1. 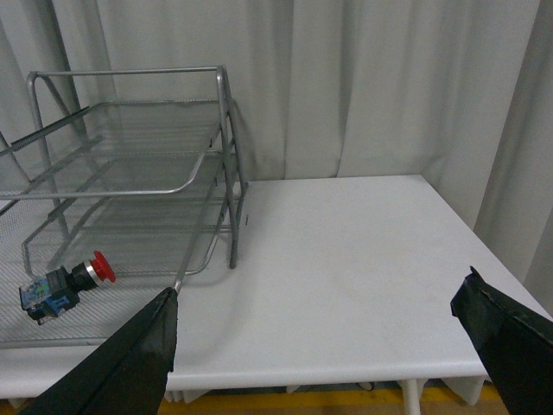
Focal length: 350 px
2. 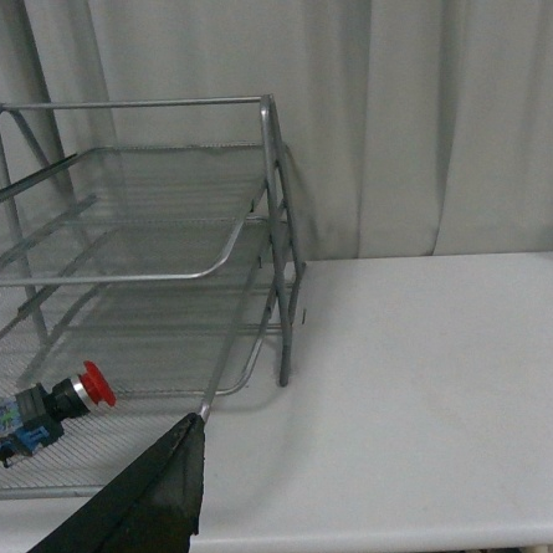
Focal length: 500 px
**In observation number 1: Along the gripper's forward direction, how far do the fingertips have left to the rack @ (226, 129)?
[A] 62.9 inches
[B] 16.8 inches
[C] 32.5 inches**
B

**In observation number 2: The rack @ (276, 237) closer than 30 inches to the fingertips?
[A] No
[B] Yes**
B

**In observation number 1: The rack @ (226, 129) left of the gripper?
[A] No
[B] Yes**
B

